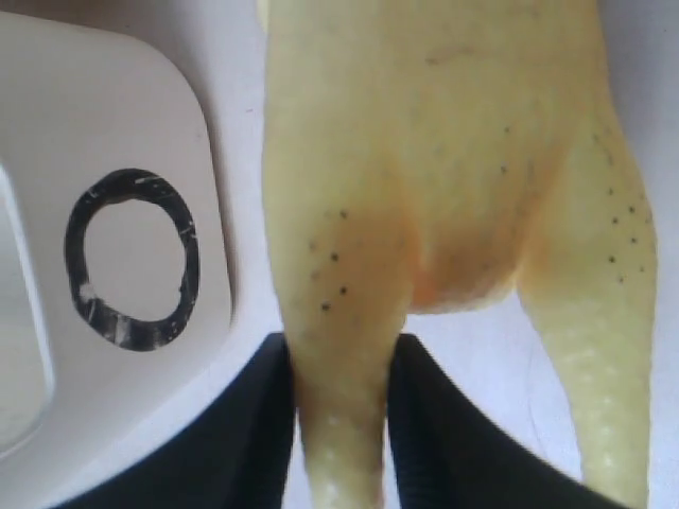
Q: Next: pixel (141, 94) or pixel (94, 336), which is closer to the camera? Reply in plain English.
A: Pretty sure it's pixel (94, 336).
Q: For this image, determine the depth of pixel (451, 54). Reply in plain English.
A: Estimated at 9.7 centimetres.
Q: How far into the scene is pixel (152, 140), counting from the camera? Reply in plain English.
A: Estimated at 18.5 centimetres.
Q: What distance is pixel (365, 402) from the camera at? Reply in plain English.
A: It's roughly 10.2 centimetres from the lens.
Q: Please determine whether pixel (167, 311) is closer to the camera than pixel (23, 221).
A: No.
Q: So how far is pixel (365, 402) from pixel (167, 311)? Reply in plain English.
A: 11.0 centimetres
